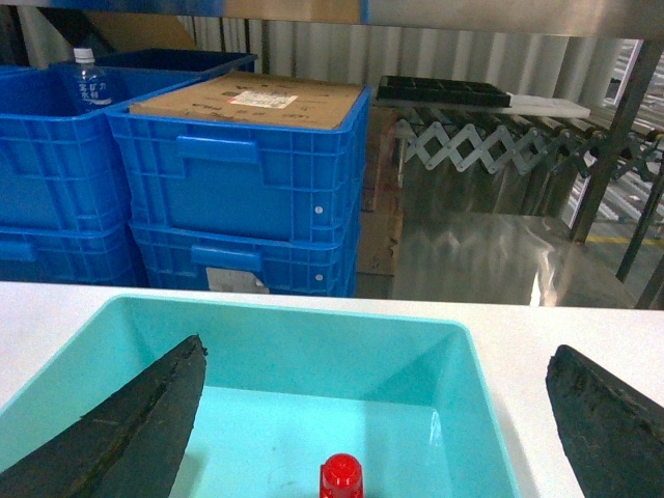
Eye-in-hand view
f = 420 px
Q1. How far laterally do the gripper fingers have to travel to be aligned with the red block? [cm]
A1. left: 0.8 cm

Q2. Along the line the hand is pointing, how far ahead of the fingertips does the blue box lie? [cm]
A2. around 20.3 cm

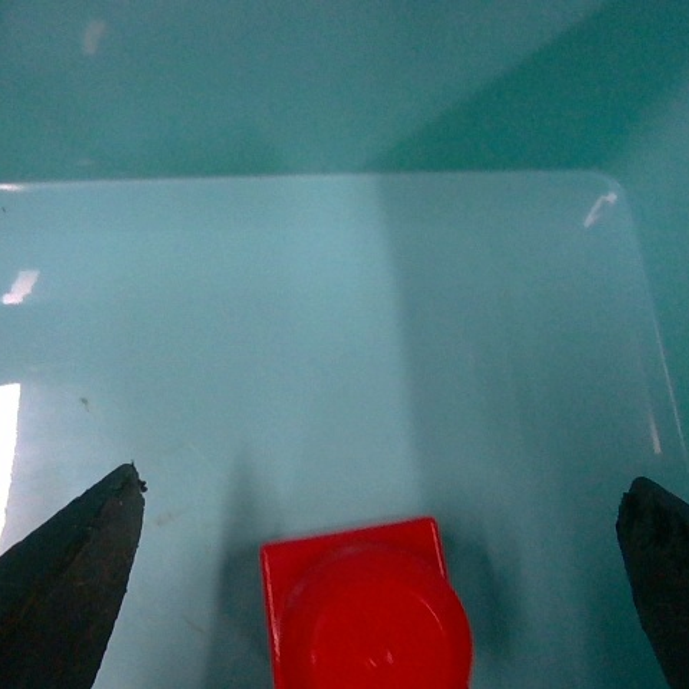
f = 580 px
Q3. How far laterally do the gripper fingers have to travel to be aligned with the blue box at (293, 317)? [cm]
A3. left: 1.9 cm

Q4. Along the line the hand is pointing, how far ahead of the fingertips does the blue box at (293, 317) lie? [cm]
A4. around 5.5 cm

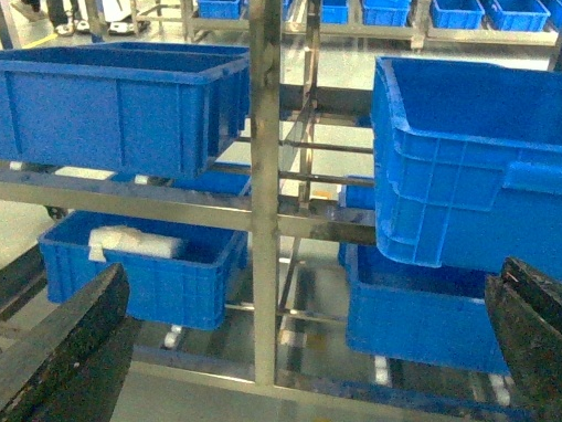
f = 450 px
Q5. How far laterally do the gripper fingers have to travel to be aligned with the handle at (486, 169)? [cm]
A5. right: 20.5 cm

Q6. Along the line the hand is pointing, how far ahead of the fingertips does the handle at (486, 169) lie? [cm]
A6. around 30.7 cm

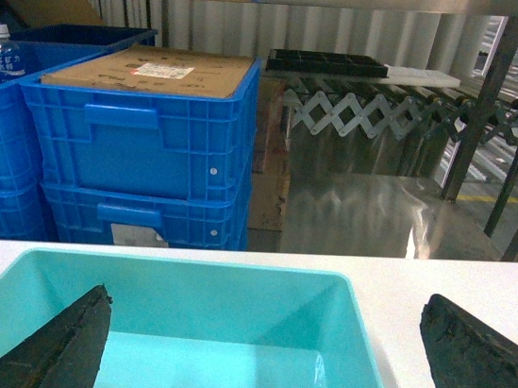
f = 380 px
Q7. How far laterally do the gripper fingers have to travel to be aligned with the blue box at (351, 329)? [cm]
A7. right: 8.8 cm

Q8. Along the line the hand is pointing, how far ahead of the fingertips does the blue box at (351, 329) lie? [cm]
A8. around 14.8 cm

